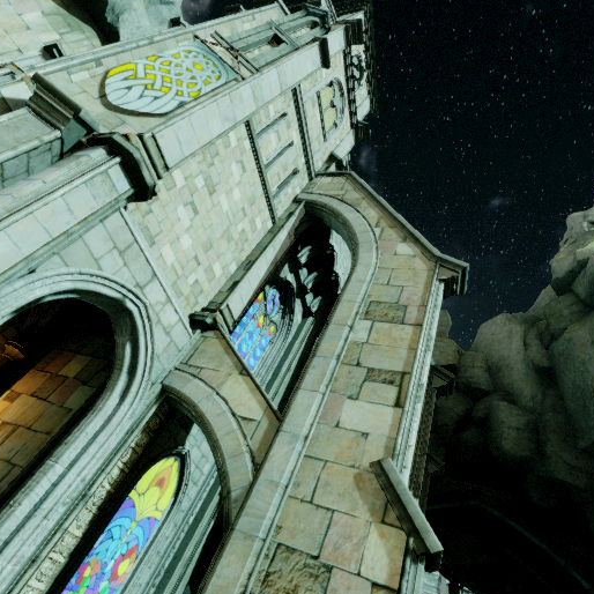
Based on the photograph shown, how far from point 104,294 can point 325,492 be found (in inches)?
198

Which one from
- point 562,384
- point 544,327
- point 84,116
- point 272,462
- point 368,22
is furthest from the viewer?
point 368,22

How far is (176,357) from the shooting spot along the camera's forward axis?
330 inches

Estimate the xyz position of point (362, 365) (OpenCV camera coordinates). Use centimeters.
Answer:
(130, 137, 716)

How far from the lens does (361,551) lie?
4.67 metres

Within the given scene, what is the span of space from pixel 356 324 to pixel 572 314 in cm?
1345

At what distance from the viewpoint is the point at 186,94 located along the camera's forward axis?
8.69 metres

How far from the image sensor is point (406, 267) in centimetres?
935

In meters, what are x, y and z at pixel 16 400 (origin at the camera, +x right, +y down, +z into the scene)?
(-7.11, 2.67, 9.60)

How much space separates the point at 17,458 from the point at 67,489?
2888 millimetres

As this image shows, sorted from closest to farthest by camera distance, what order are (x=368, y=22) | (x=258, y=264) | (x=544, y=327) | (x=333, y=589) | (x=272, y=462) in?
(x=333, y=589) < (x=272, y=462) < (x=258, y=264) < (x=544, y=327) < (x=368, y=22)

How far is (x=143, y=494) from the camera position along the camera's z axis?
35.2 feet

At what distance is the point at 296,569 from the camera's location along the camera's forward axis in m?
4.68

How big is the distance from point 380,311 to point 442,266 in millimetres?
2188

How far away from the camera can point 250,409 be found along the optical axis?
22.8ft

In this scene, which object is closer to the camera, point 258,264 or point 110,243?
point 110,243

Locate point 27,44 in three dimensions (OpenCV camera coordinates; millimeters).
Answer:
(-7485, -6977, 11240)

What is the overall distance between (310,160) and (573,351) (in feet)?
42.9

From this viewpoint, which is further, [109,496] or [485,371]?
[485,371]

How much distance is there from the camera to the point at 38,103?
20.4 ft

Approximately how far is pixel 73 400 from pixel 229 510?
5765 millimetres

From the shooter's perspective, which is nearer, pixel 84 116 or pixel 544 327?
pixel 84 116

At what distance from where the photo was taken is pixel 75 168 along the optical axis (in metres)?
6.08
